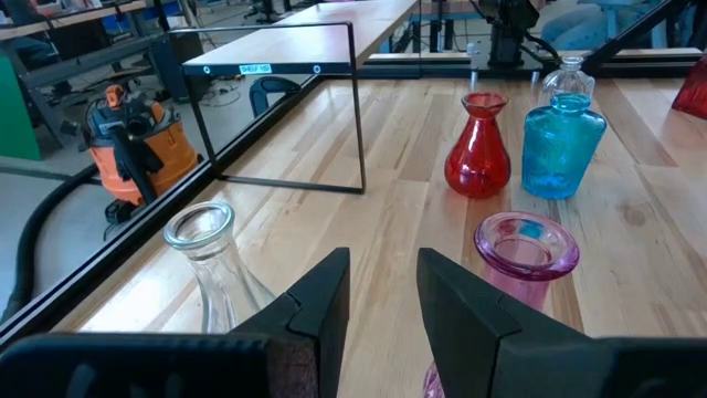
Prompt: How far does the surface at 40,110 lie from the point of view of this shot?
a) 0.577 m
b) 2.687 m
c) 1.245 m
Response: b) 2.687 m

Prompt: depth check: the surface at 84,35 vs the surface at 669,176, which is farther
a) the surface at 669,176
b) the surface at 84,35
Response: b) the surface at 84,35

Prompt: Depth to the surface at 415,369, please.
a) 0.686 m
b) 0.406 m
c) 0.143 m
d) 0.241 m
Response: d) 0.241 m

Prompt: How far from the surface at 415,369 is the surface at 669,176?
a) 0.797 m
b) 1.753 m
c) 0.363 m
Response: c) 0.363 m

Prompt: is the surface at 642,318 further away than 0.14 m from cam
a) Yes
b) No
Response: a) Yes

